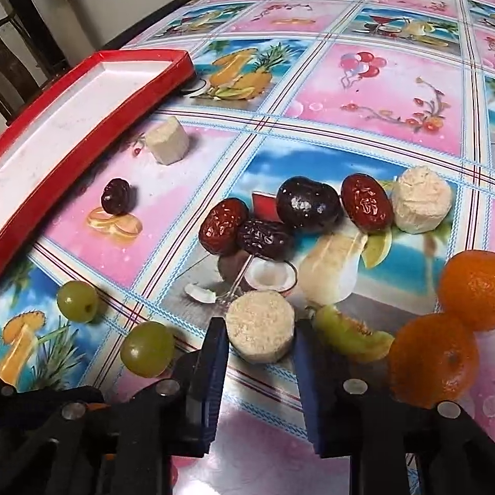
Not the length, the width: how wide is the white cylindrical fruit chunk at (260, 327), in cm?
About 2.5 cm

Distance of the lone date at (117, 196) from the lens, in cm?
About 18.4 cm

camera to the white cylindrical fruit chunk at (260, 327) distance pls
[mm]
About 112 mm

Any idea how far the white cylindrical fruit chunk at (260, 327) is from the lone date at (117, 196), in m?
About 0.130 m

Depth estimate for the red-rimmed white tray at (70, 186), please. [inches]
About 8.8 in

